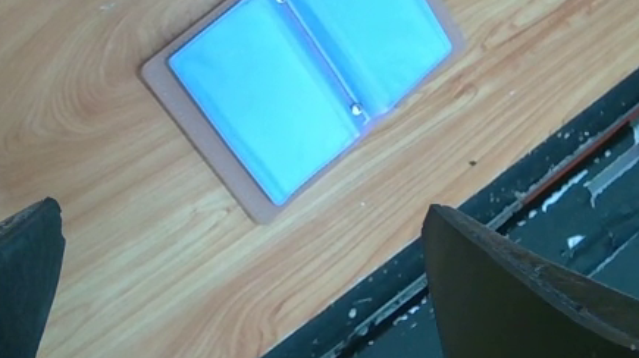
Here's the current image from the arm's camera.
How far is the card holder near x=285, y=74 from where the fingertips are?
The Euclidean distance from the gripper fingertips to the card holder near x=285, y=74 is 18.5 cm.
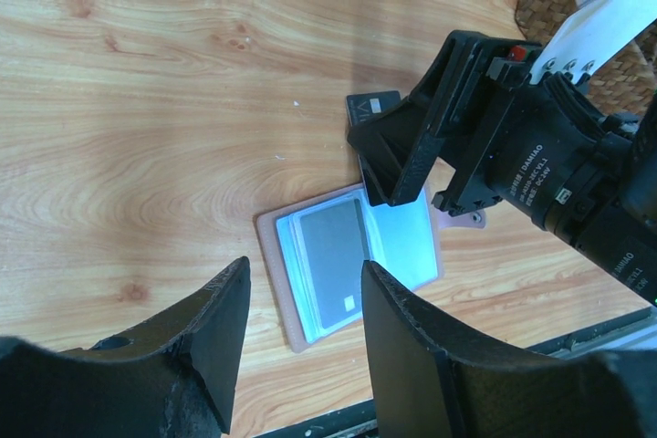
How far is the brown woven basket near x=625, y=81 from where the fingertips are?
The Euclidean distance from the gripper fingertips to the brown woven basket near x=625, y=81 is 41.9 cm.
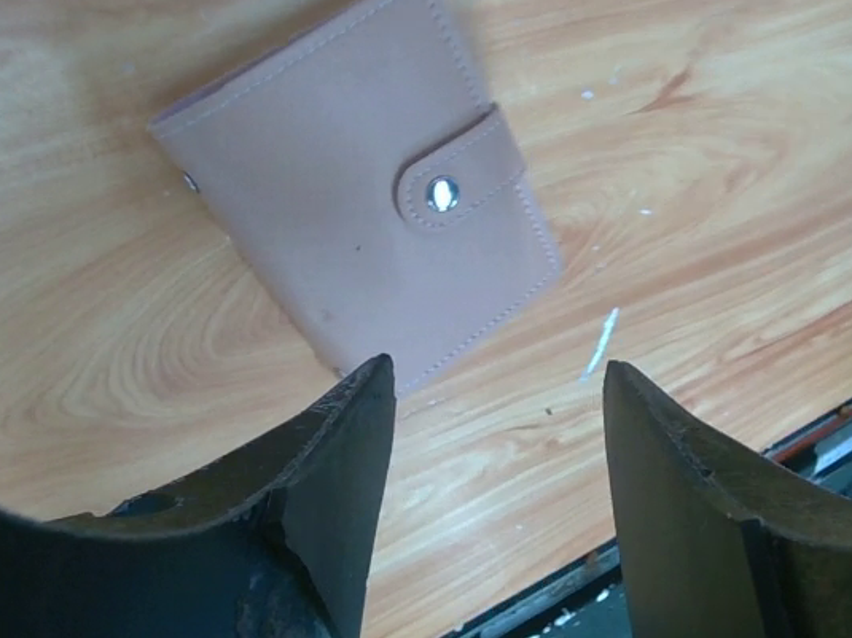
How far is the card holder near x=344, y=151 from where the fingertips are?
The Euclidean distance from the gripper fingertips to the card holder near x=344, y=151 is 7.5 cm.
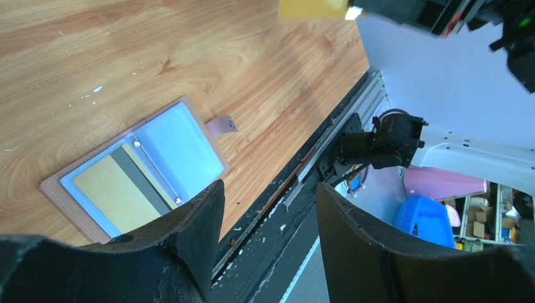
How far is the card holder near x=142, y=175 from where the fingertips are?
The Euclidean distance from the gripper fingertips to the card holder near x=142, y=175 is 16.8 cm.
